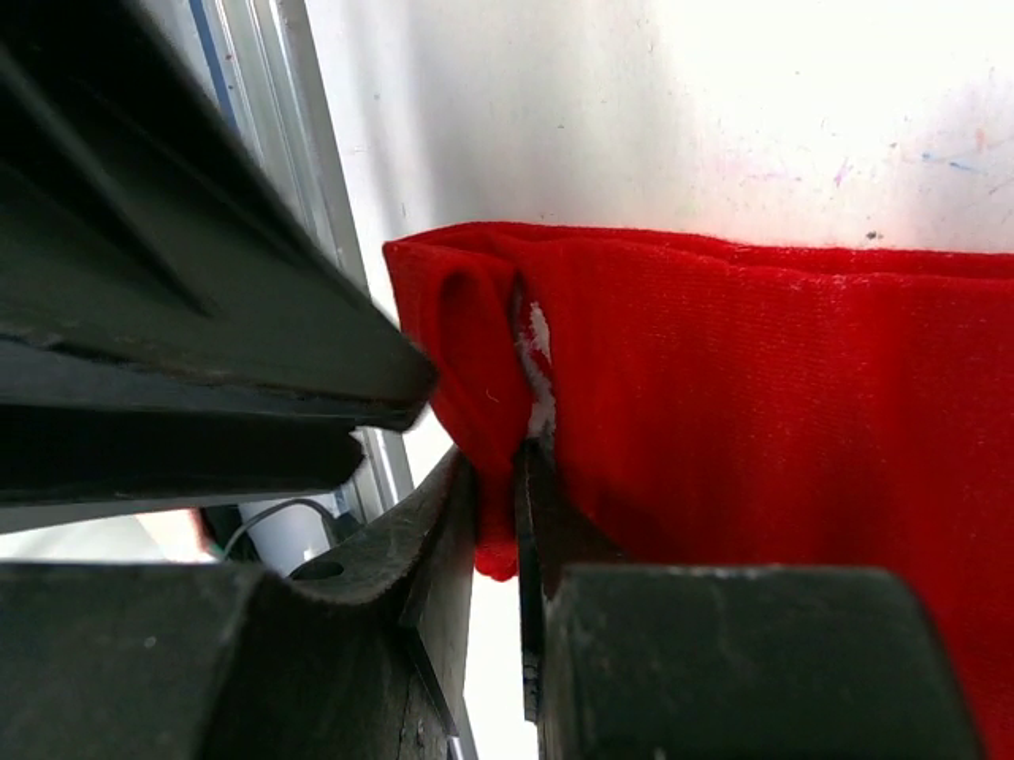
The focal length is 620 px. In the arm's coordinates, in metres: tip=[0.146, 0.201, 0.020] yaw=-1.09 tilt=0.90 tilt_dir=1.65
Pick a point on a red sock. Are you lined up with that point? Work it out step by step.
Red sock: at (740, 404)
Spot straight below the gripper: (536, 433)
Error right in the image ≈ 0.056 m
Error up in the image ≈ 0.042 m
Image right, in the arm's axes = (cos(yaw), sin(yaw)) = (cos(-1.09), sin(-1.09)) = (0.462, -0.887)
Image up, in the arm's axes = (-sin(yaw), cos(yaw)) = (0.887, 0.462)
Move = error right × image right + error up × image up = 0.056 × (0.462, -0.887) + 0.042 × (0.887, 0.462) = (0.063, -0.030) m
Goal = tip + move = (0.146, 0.201) + (0.063, -0.030) = (0.209, 0.171) m
Distance to move = √(0.063² + (-0.030)²) = 0.070 m
Lined up (within 0.02 m)? 0.070 ≥ 0.02, so no
